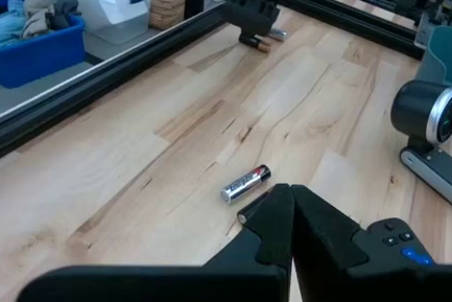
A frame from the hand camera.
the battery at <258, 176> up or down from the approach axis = Down.
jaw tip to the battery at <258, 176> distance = 0.188 meters.
